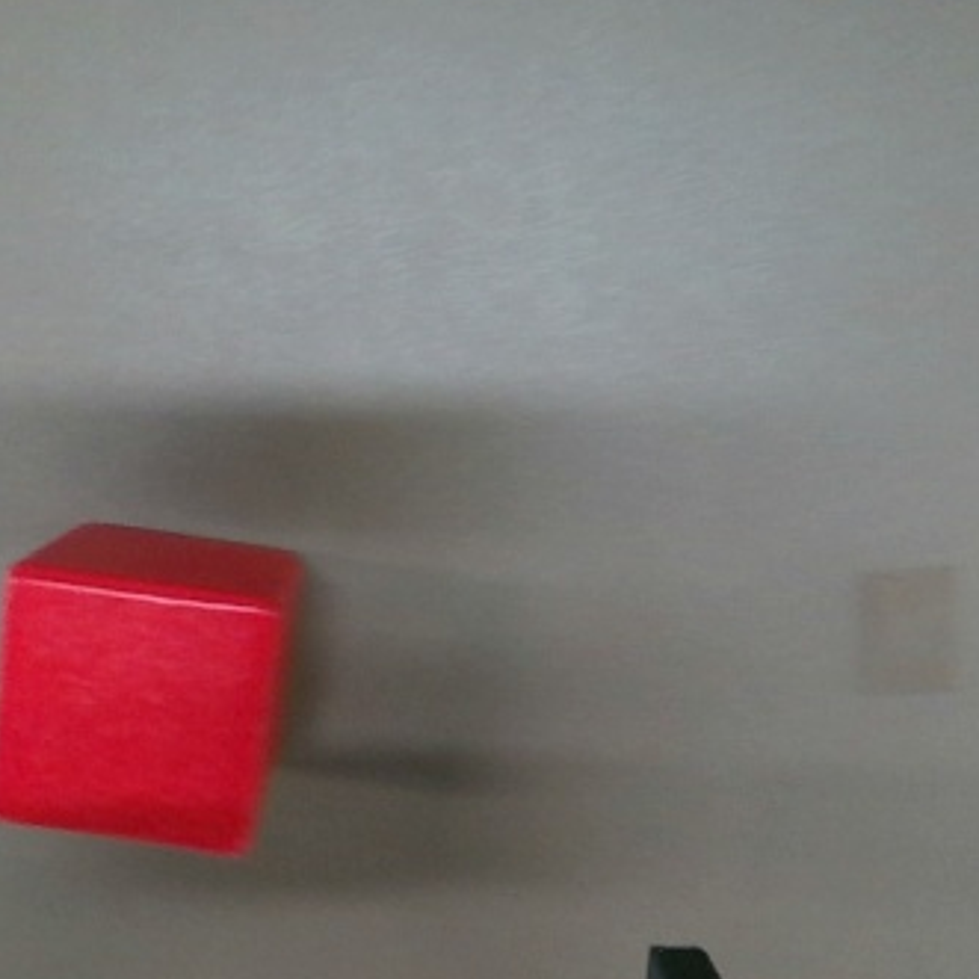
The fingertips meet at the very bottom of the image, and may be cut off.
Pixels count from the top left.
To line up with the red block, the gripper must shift left.
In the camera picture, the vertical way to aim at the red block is up.
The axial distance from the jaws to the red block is 4.1 cm.
